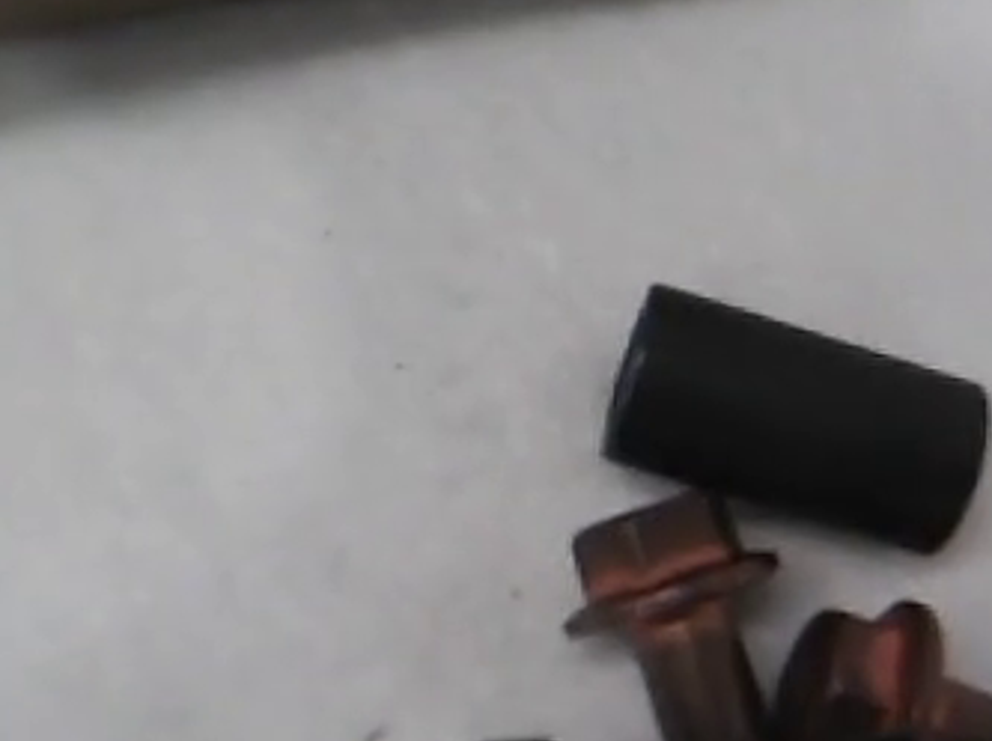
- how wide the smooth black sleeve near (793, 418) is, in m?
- 0.018 metres
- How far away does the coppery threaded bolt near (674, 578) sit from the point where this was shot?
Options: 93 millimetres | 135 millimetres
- 135 millimetres
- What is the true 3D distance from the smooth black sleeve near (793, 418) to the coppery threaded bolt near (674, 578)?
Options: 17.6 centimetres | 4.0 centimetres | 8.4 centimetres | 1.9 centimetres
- 1.9 centimetres
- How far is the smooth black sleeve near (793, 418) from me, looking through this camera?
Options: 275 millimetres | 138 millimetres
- 138 millimetres
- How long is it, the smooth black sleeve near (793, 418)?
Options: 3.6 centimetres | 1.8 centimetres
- 3.6 centimetres
